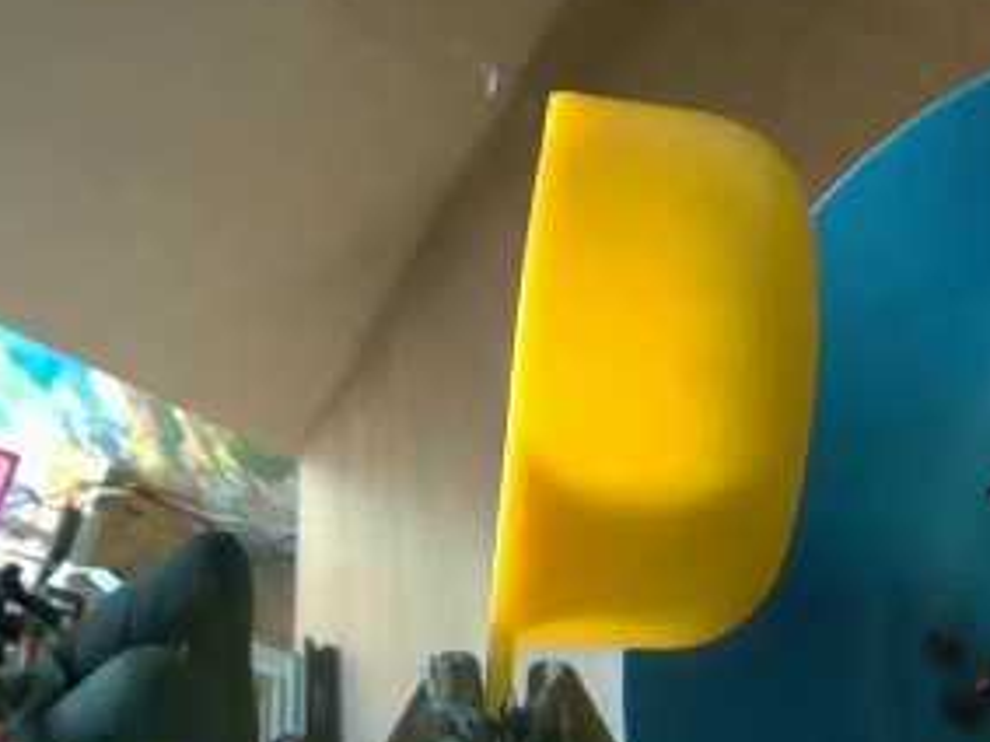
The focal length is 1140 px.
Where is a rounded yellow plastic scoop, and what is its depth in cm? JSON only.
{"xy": [662, 341], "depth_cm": 10.3}
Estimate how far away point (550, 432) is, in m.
0.099
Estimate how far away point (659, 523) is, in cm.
10.1
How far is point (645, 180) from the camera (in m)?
0.110
